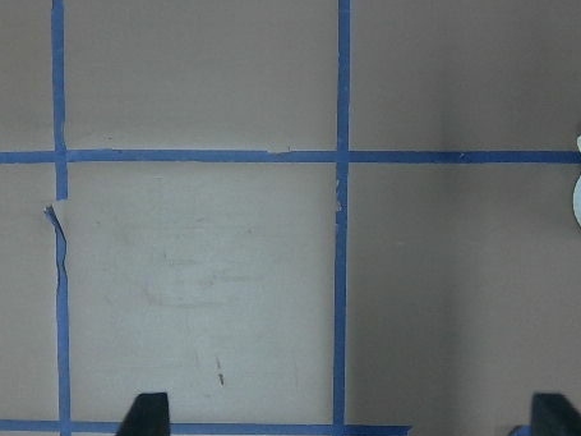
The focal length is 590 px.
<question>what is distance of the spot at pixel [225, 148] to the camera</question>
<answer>Roughly 19.7 inches.</answer>
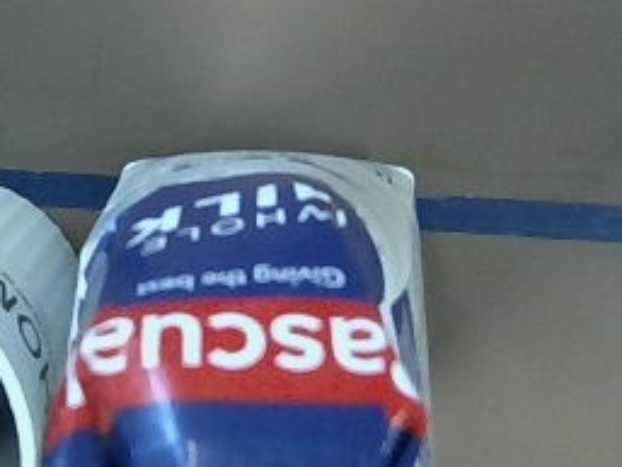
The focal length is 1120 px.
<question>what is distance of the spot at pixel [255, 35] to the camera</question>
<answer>Roughly 11.6 inches.</answer>
